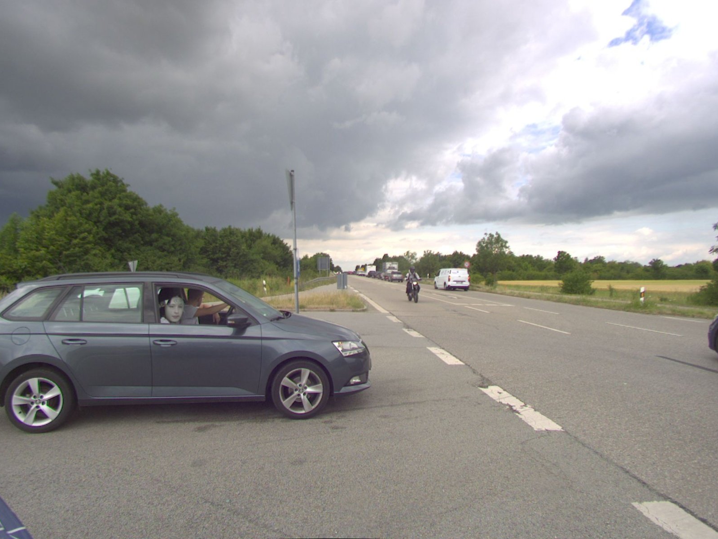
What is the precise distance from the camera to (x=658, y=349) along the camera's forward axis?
9.27 meters

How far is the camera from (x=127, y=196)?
34.8 metres

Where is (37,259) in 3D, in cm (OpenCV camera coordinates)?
(-2127, -62, 2852)

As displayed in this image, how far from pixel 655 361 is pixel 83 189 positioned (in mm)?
38749

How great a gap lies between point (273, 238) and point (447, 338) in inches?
1972

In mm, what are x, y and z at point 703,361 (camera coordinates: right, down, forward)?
(5930, 1550, 8068)

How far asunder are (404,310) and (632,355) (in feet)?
32.0

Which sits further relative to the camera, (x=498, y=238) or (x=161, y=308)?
(x=498, y=238)

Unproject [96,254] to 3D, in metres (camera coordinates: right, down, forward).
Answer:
(-18.49, -1.06, 30.56)

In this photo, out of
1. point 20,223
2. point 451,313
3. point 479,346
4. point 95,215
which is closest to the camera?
point 479,346

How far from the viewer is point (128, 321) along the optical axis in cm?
414

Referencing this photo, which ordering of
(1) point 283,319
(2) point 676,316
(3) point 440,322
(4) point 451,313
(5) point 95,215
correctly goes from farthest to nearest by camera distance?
1. (5) point 95,215
2. (2) point 676,316
3. (4) point 451,313
4. (3) point 440,322
5. (1) point 283,319

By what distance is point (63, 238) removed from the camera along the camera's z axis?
30.0 meters

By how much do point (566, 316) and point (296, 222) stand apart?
39.0 ft

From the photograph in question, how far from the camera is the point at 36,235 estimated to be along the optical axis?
29.4 meters

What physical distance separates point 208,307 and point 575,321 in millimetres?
13106

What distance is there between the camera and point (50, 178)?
1372 inches

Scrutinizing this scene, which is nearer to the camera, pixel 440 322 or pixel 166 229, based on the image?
pixel 440 322

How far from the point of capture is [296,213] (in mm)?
8585

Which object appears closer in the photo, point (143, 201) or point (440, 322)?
point (440, 322)

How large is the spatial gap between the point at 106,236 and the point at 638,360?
34441 millimetres

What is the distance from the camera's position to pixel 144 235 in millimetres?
36024

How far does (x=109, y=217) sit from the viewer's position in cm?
3348
